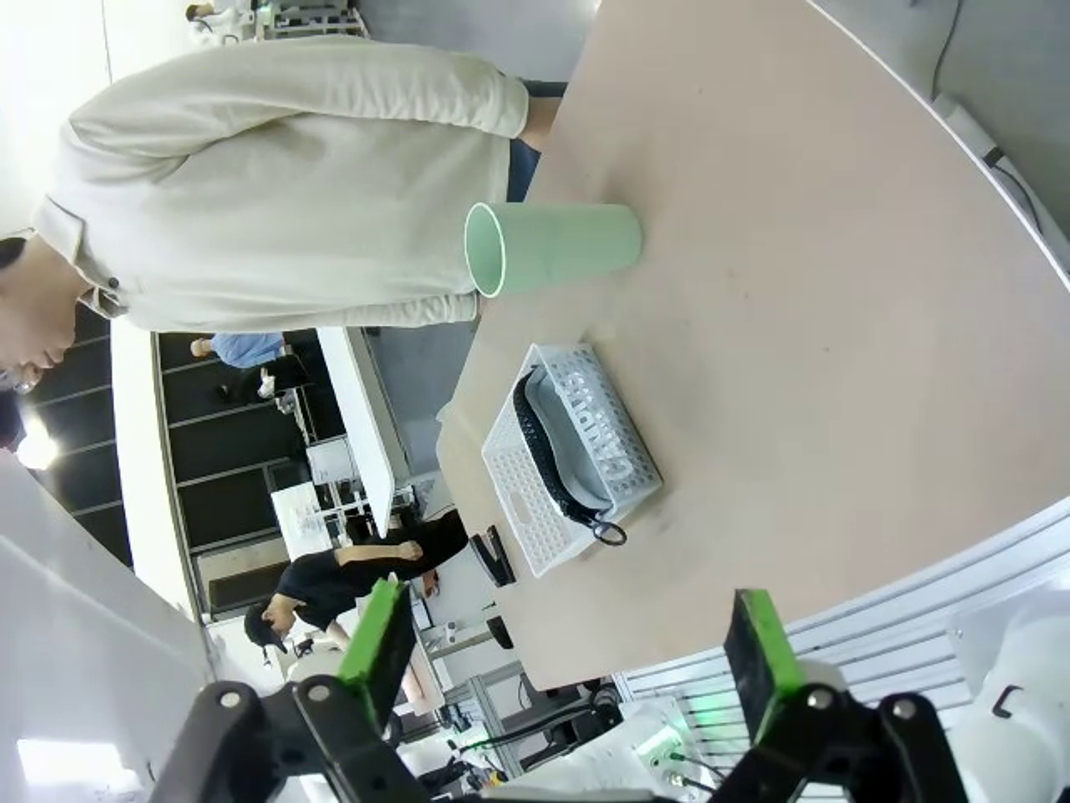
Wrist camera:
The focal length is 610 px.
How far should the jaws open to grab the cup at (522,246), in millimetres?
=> 66 millimetres
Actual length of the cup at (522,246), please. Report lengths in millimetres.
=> 161 millimetres
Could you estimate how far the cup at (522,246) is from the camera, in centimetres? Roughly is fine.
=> 47 centimetres
